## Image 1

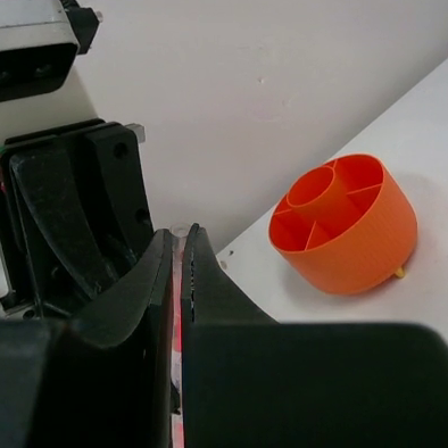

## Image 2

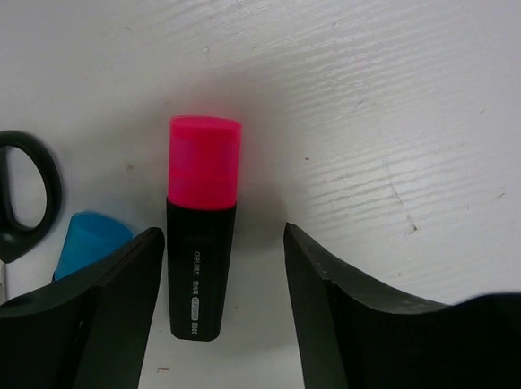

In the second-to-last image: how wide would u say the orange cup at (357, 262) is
~5.4 in
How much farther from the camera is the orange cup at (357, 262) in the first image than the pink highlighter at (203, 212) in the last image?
12.2 in
